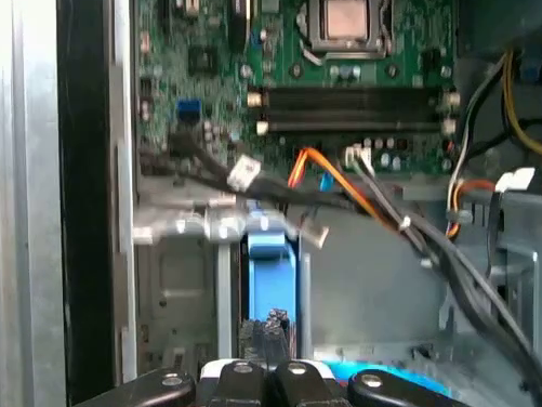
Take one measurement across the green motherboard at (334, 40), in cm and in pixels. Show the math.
Actual size ≈ 24.4 cm
Opposite edges: (137, 40), (453, 40)
Apparent size = 453 − 137 = 316 px
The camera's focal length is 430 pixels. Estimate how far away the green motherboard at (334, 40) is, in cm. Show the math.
Distance from the camera = focal length × actual size ÷ apparent size = 430 × 24.4 ÷ 316 = 33.2 cm
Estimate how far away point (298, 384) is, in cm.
10.6
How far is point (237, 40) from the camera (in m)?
0.268
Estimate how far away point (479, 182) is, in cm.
30.7
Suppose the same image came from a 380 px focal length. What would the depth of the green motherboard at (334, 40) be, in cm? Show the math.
Distance from the camera = focal length × actual size ÷ apparent size = 380 × 24.4 ÷ 316 = 29.3 cm
